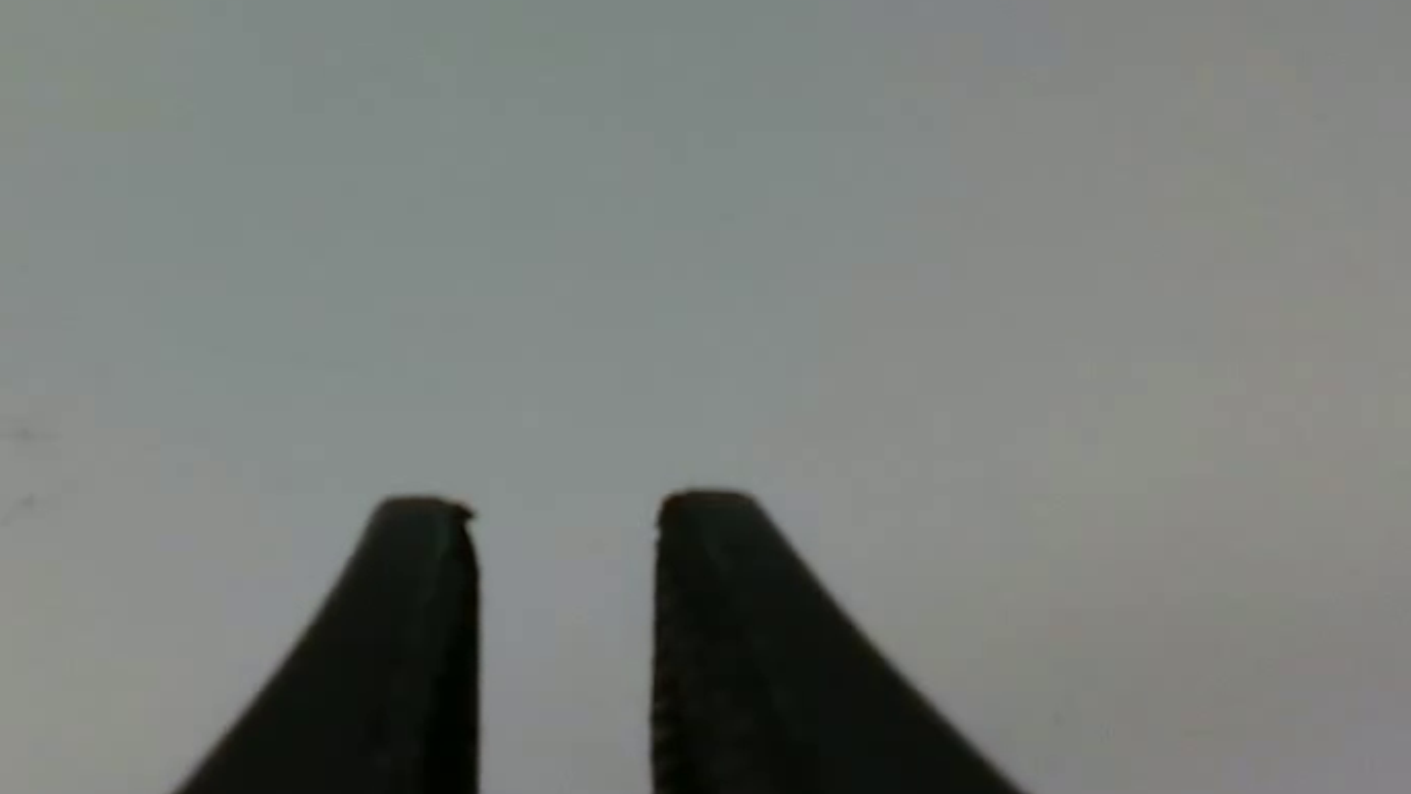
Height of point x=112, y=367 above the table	0.000 meters
